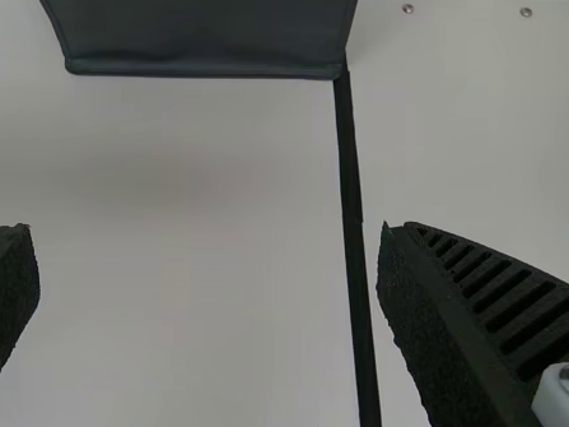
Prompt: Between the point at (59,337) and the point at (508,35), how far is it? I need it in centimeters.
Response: 57.3 centimeters

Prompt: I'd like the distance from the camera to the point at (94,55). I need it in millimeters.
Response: 504 millimeters

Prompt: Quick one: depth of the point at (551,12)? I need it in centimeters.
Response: 60.9 centimeters

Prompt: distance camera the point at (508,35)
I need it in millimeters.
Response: 589 millimeters

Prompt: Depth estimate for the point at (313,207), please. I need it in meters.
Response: 0.480 meters

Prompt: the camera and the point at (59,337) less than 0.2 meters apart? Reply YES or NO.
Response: NO

